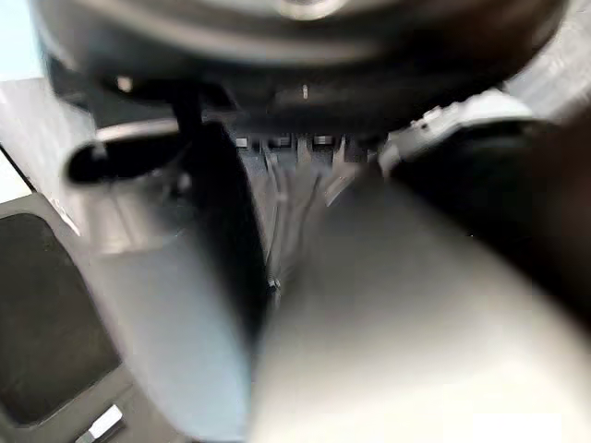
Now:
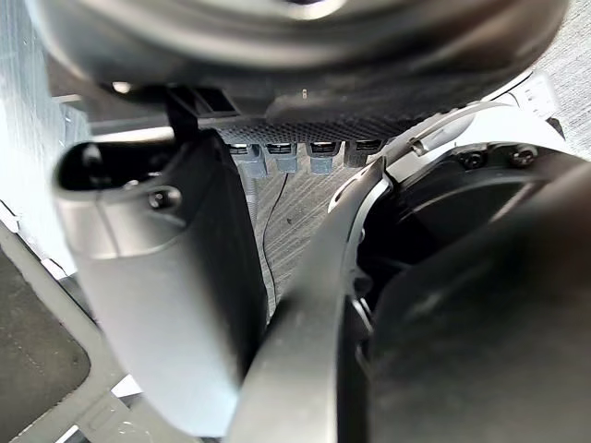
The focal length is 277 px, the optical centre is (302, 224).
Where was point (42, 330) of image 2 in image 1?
[85, 312]
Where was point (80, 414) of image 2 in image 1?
[118, 394]
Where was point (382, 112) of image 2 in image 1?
on the gripper
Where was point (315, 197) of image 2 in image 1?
hidden
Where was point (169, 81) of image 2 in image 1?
on the gripper
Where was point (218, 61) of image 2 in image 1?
on the gripper
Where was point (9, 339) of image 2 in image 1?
[56, 318]
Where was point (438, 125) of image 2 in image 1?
hidden
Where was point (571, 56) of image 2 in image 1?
out of view
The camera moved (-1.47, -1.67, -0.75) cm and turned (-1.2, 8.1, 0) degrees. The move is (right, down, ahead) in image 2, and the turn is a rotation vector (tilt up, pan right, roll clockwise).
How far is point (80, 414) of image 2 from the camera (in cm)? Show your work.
Same point in image 1: (118, 394)
Lens distortion: small
Without the rotation = (118, 394) rotated by (1.2, -8.1, 0) degrees = (58, 405)
Parallax in x = 58 − 80 = -22 px
Pixels from centre = 58 − 302 = -244 px
Depth = (focal length × move right − pixels from centre × move ahead) / parallax = (277 × (-1.47) − (-244) × (-0.75)) / (-22) = (-407.19 − 183) / (-22) = -590.19 / (-22) = 26.8 cm
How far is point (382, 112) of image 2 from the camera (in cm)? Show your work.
Same point in image 1: it moves with the camera, so can't triangulate
Depth ≈ 6.3 cm
